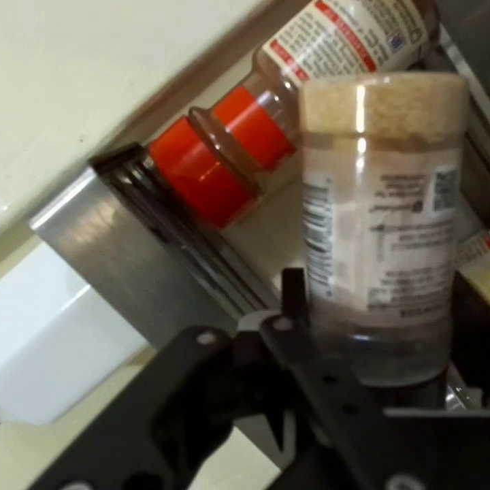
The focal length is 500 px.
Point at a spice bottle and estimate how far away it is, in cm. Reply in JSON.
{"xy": [384, 121], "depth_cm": 11.7}
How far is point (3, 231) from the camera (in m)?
0.215
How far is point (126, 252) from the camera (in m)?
0.151
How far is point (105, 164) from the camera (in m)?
0.165
